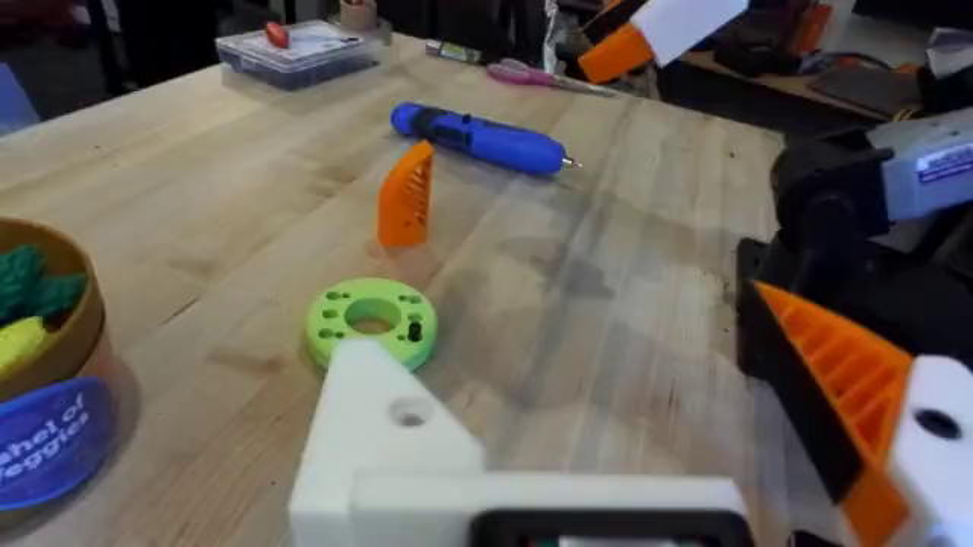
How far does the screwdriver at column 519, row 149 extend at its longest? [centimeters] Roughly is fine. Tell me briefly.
The estimate for the length of the screwdriver at column 519, row 149 is 23 centimeters.

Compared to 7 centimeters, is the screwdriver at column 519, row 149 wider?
no

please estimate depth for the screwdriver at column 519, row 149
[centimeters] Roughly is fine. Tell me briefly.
The camera is separated from the screwdriver at column 519, row 149 by 60 centimeters.

